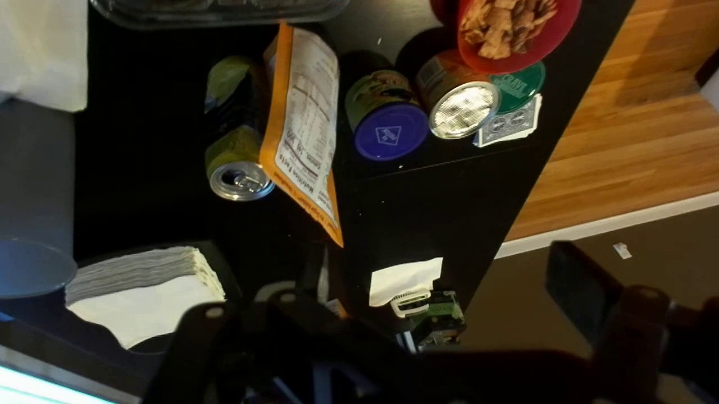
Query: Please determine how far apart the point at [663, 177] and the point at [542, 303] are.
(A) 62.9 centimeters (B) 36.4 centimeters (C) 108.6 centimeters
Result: C
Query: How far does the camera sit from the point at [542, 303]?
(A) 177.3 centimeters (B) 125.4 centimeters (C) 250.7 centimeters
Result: C
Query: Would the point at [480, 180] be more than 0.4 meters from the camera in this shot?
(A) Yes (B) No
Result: A
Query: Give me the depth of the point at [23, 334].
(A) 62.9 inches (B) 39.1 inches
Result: A
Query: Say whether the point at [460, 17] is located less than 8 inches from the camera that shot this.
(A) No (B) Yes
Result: A
